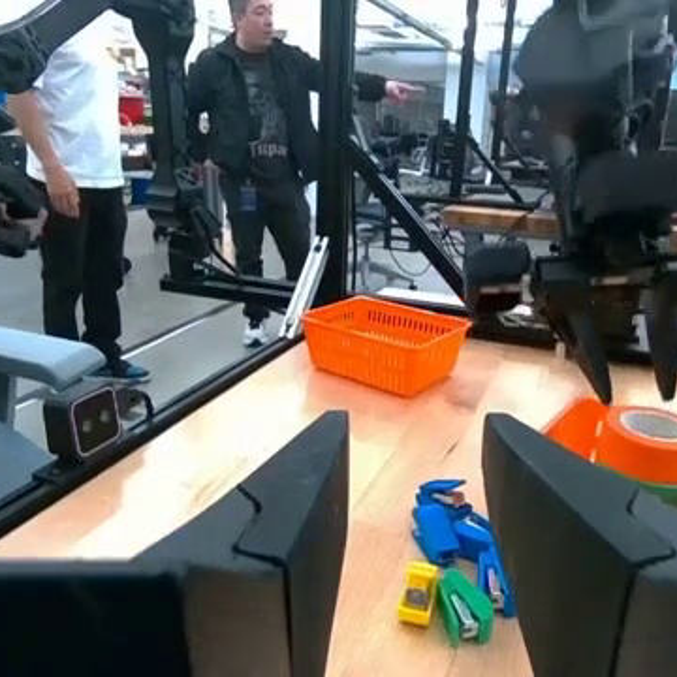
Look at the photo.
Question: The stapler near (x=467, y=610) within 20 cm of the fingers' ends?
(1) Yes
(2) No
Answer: 2

